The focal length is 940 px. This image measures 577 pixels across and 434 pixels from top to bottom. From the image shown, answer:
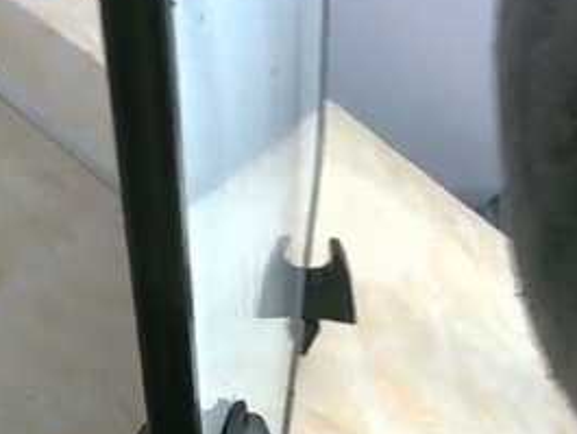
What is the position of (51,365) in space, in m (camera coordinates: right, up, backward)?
(-0.068, -0.042, -0.261)

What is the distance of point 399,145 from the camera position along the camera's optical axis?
2.145 ft

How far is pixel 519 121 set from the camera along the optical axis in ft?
0.70

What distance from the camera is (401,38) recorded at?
1.981 ft

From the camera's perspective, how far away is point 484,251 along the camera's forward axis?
22.90 inches

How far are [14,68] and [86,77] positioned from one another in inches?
1.46

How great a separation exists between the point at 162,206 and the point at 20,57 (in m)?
0.28

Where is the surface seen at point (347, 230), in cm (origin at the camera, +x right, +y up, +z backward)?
(2.7, -0.7, -45.9)

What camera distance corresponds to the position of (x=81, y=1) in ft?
1.34

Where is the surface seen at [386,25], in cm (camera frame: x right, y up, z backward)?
(5.7, 11.5, -59.6)

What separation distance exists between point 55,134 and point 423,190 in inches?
11.33

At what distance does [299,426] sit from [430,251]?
210 millimetres

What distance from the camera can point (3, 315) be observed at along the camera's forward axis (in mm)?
260

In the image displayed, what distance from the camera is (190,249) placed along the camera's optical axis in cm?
9.3

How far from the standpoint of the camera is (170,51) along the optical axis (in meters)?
0.08

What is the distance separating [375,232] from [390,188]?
0.06 metres

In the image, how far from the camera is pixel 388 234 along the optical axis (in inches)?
19.37
